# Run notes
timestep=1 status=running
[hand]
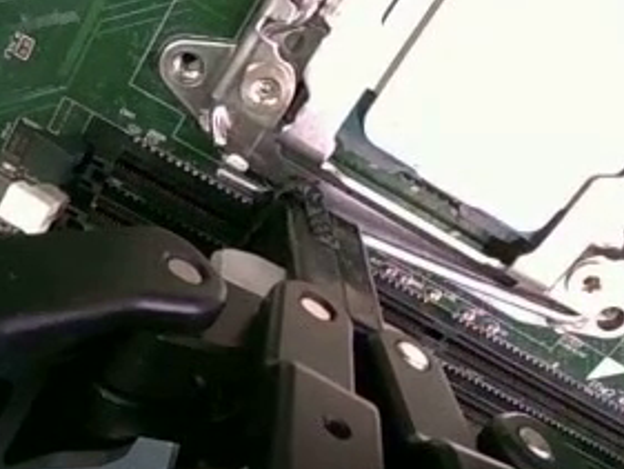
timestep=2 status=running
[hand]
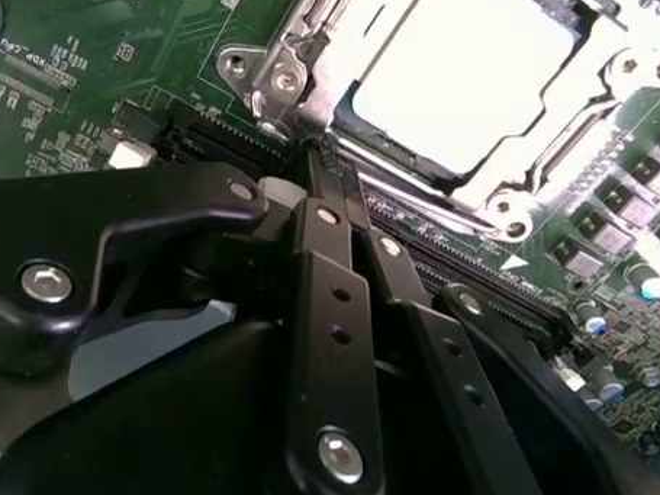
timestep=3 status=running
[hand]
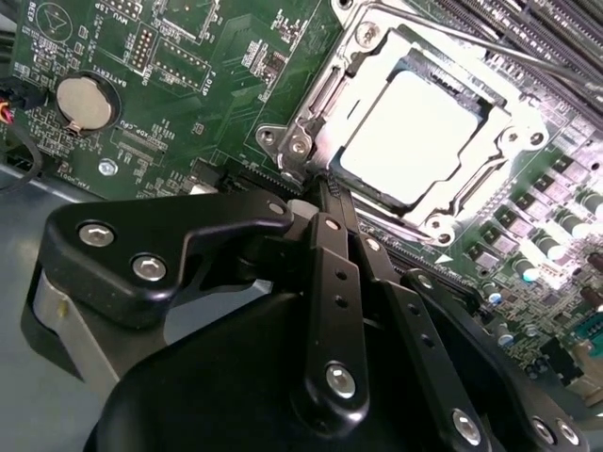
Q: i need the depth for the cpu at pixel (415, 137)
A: Relative to the camera, the cpu at pixel (415, 137) sits at a depth of 14.4 centimetres.
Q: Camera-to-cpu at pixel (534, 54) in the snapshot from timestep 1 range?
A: The cpu at pixel (534, 54) in the snapshot from timestep 1 sits 14.5 centimetres from the camera.
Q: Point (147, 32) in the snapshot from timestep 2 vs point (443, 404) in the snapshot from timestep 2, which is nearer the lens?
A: Of point (147, 32) in the snapshot from timestep 2 and point (443, 404) in the snapshot from timestep 2, the shallower in depth is point (443, 404) in the snapshot from timestep 2.
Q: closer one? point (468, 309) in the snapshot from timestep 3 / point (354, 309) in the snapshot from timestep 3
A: Point (468, 309) in the snapshot from timestep 3 and point (354, 309) in the snapshot from timestep 3 differ in depth, and the closer of them is point (354, 309) in the snapshot from timestep 3.
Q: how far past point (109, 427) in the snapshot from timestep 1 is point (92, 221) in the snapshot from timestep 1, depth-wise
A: Measured from the camera, point (92, 221) in the snapshot from timestep 1 sits behind point (109, 427) in the snapshot from timestep 1 by 4.9 centimetres.
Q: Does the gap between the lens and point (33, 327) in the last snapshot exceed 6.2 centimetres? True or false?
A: true
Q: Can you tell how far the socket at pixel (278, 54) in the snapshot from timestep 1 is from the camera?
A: Along the camera's viewing axis, the socket at pixel (278, 54) in the snapshot from timestep 1 is 14.5 centimetres out.
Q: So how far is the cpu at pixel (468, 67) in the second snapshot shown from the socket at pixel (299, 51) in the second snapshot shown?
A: Taking depth into account, the cpu at pixel (468, 67) in the second snapshot shown and the socket at pixel (299, 51) in the second snapshot shown are 4.1 centimetres apart.
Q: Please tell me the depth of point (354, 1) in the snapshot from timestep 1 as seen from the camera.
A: The depth of point (354, 1) in the snapshot from timestep 1 is 14.1 centimetres.
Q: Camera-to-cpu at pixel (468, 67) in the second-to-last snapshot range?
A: The camera sees the cpu at pixel (468, 67) in the second-to-last snapshot at a depth of 14.0 centimetres.
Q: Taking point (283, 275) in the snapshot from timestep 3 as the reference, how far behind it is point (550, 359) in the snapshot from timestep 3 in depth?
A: Compared with point (283, 275) in the snapshot from timestep 3, point (550, 359) in the snapshot from timestep 3 is farther from the lens by 9.2 centimetres.
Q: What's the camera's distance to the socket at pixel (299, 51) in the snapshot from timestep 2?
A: Relative to the camera, the socket at pixel (299, 51) in the snapshot from timestep 2 sits at a depth of 13.7 centimetres.
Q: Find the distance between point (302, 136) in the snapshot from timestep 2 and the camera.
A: As far as I can tell, point (302, 136) in the snapshot from timestep 2 is 15.1 centimetres from the camera.
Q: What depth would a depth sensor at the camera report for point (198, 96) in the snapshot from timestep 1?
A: The distance from the camera to point (198, 96) in the snapshot from timestep 1 is 15.2 centimetres.
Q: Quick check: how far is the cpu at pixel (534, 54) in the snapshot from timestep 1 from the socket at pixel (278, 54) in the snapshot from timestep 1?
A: The estimated distance from the socket at pixel (278, 54) in the snapshot from timestep 1 to the cpu at pixel (534, 54) in the snapshot from timestep 1 is 4.0 centimetres.
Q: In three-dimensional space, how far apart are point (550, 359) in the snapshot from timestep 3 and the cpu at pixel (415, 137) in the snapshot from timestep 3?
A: In the real scene, point (550, 359) in the snapshot from timestep 3 and the cpu at pixel (415, 137) in the snapshot from timestep 3 are separated by 15.8 centimetres, point to point.
